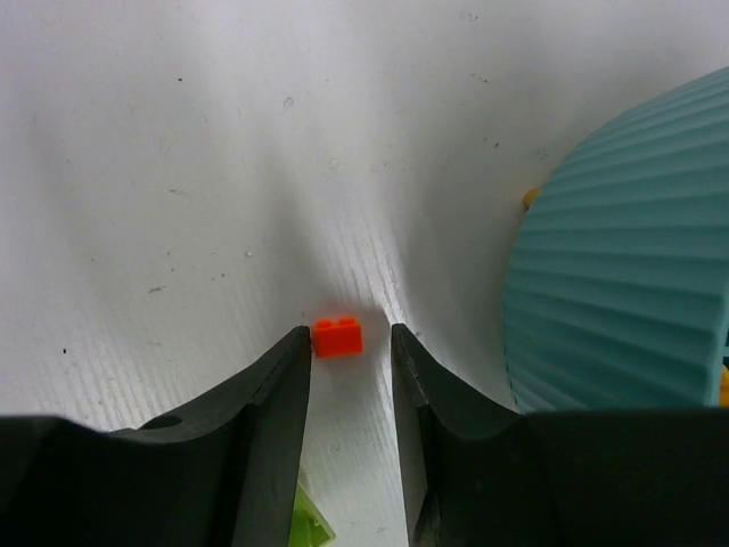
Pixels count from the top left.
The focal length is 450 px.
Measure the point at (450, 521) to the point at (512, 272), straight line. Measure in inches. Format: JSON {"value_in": 3.8}
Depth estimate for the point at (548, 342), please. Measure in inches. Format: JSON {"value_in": 4.5}
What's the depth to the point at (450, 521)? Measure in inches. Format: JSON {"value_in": 2.2}
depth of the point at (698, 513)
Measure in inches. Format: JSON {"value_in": 1.2}
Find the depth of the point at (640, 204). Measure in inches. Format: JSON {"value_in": 3.7}
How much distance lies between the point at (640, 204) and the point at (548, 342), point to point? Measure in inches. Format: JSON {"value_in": 1.6}
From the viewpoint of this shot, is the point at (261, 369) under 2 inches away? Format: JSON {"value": false}
